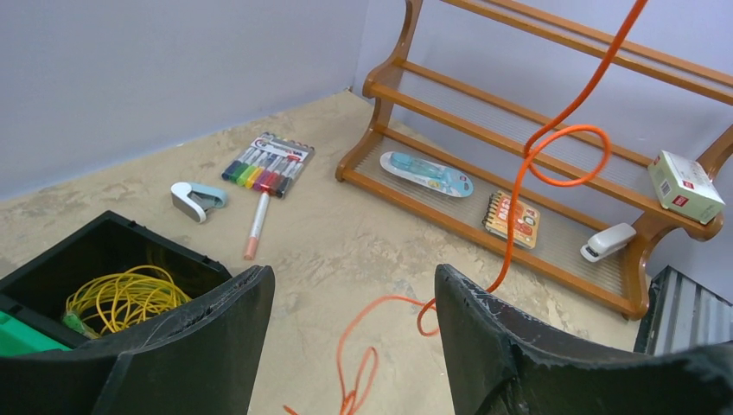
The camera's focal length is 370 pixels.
> What's the difference between how far point (121, 38) is and how far point (532, 348) is from the camera? Report lengths in centimetres.
40 cm
> How far from the camera would you say point (573, 219) is? Report lengths in centimetres.
66 cm
> Range to point (59, 190)? Report lengths in centimetres.
48 cm
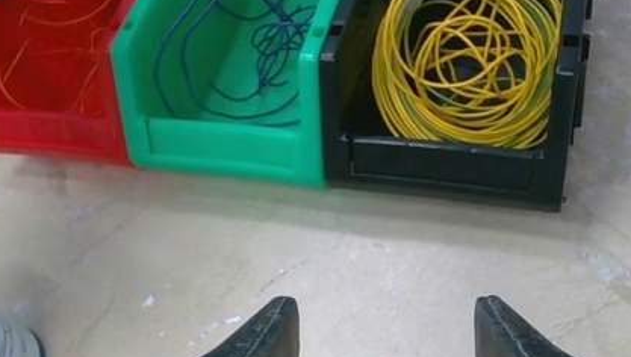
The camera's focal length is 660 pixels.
> What's the difference between how far point (80, 65) is and how far point (26, 233) is from the camera? Report lengths in centimetres.
7 cm
> How far from the camera would you say point (271, 289) is? Report lengths in centimetres.
36 cm
> Range to point (436, 345)? Report lengths in centimetres.
31 cm
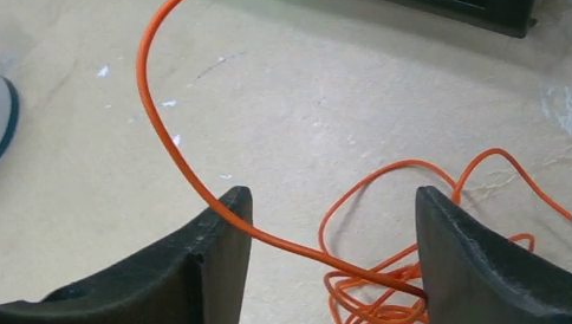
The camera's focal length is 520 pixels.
> How far from the camera would you say point (246, 296) is? Report lengths in centimetres.
23 cm
> Range to point (339, 297)? Report lengths in centimetres.
21 cm
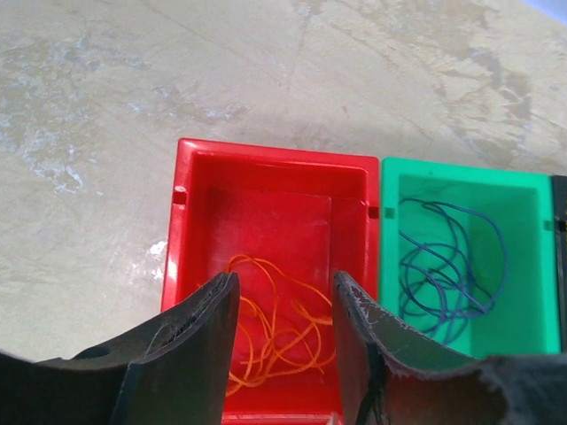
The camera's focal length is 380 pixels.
> How far from the camera would you say point (439, 347) is? Report lengths in centimetres.
7 cm
> Range to point (556, 87)? Report lengths in centimetres.
35 cm
